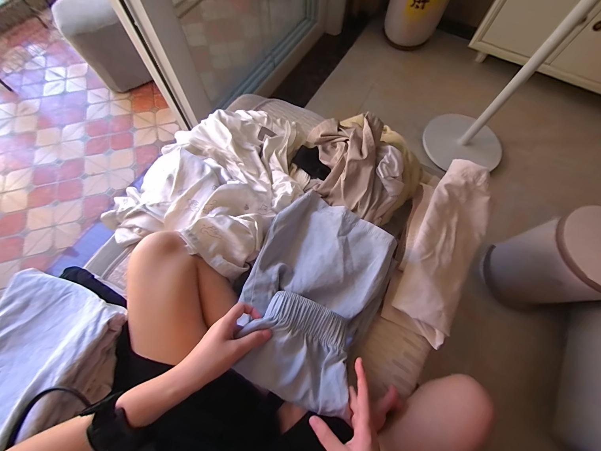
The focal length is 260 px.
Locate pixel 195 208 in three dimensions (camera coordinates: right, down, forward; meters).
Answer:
(-0.205, -0.033, 0.500)

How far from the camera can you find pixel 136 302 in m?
0.379

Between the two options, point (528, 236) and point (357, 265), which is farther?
point (528, 236)

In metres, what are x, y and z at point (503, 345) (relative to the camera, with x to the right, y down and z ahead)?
(0.734, 0.433, 0.921)

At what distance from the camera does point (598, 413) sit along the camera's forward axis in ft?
2.102

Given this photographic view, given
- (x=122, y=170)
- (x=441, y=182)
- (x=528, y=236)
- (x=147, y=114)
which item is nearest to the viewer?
(x=441, y=182)

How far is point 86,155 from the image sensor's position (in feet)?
3.441

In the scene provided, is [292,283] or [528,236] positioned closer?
[292,283]

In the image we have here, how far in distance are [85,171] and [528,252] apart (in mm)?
1613

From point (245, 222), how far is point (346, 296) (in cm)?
22.3

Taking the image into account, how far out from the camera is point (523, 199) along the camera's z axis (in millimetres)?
1057

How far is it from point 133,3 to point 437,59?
4.751 ft

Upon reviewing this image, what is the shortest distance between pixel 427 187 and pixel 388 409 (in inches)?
16.39

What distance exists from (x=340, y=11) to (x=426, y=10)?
416 millimetres

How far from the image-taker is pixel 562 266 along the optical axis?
685 mm

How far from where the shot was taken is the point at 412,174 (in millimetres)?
538

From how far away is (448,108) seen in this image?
1252 millimetres

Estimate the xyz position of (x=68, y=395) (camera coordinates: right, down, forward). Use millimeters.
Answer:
(-320, 235, 353)

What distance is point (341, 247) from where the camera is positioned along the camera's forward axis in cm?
45.0

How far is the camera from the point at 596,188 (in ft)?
3.479

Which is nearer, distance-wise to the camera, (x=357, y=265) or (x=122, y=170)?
(x=357, y=265)

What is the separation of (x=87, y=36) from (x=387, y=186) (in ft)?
4.321

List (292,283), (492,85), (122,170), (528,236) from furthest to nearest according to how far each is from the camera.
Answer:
(492,85), (122,170), (528,236), (292,283)
